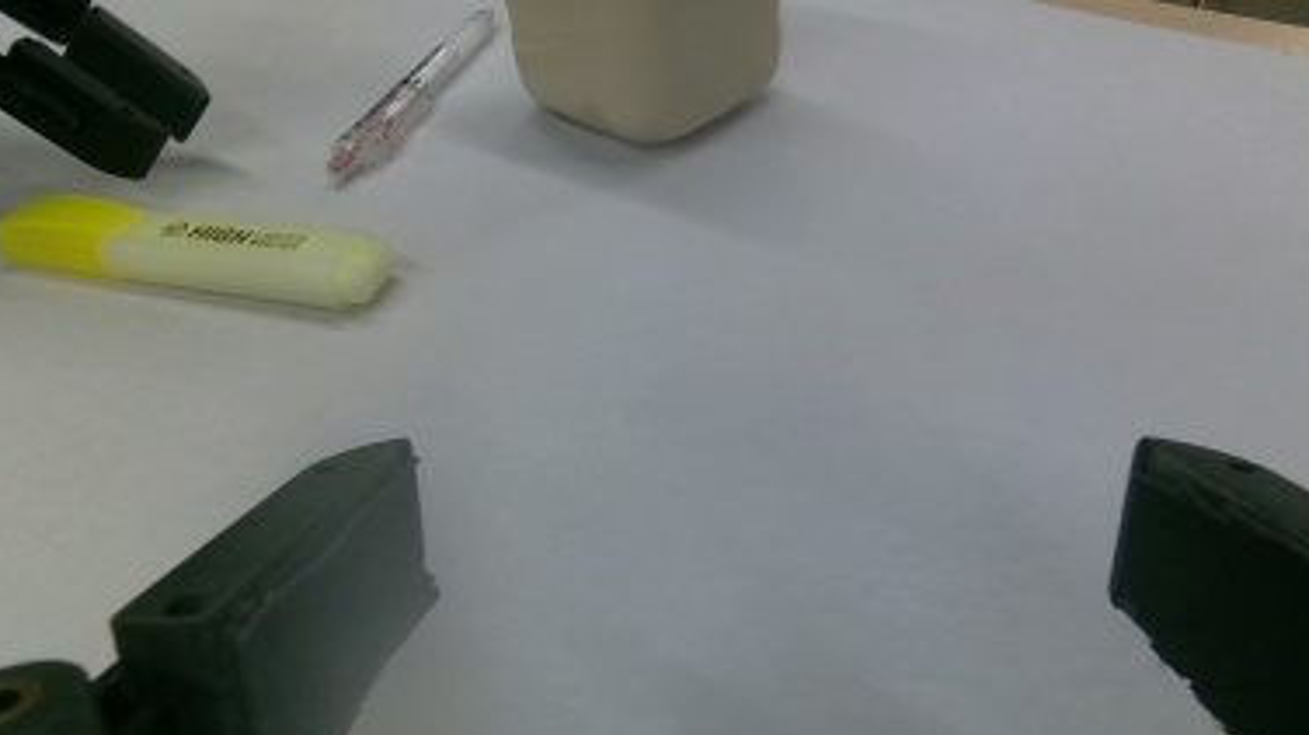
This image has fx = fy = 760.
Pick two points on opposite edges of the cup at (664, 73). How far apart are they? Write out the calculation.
Physical size ≈ 9.2 cm
Edges: (520, 73), (774, 73)
Size in pixels = 774 - 520 = 254 px
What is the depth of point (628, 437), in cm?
17.5
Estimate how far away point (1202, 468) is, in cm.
7.8
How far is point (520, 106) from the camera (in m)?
0.294
